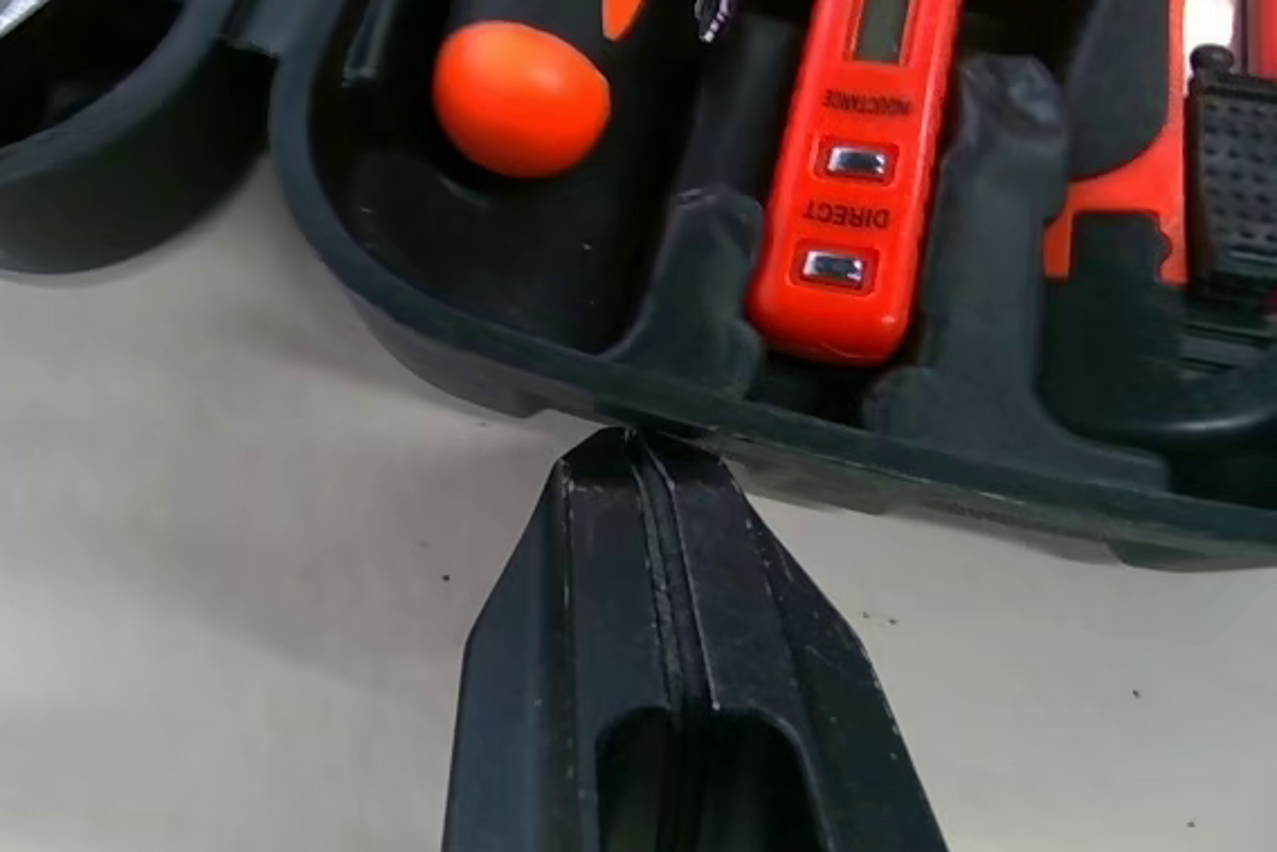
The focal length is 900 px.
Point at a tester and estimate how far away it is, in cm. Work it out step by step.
Location: (862, 118)
Edge pixels: (792, 99), (942, 126)
Span in pixels = √((942 - 792)² + (126 - 99)²) = 152 px
Physical span ≈ 1.7 cm
Depth = focal length · physical span / span in pixels = 900 · 1.7 / 152 = 10.1 cm
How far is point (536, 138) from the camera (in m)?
0.101
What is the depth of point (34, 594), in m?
0.103
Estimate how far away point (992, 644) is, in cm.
10.3
